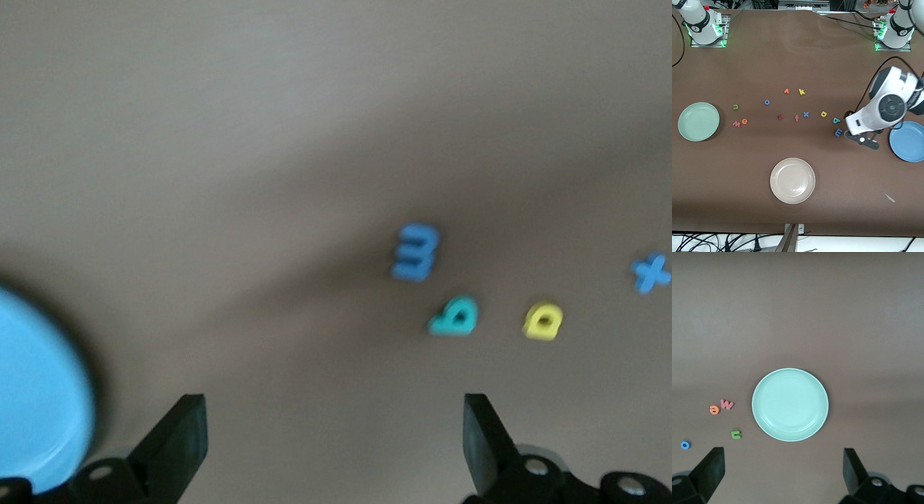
[INFO] fingertips → the blue plate @ (39, 396): 26.7 cm
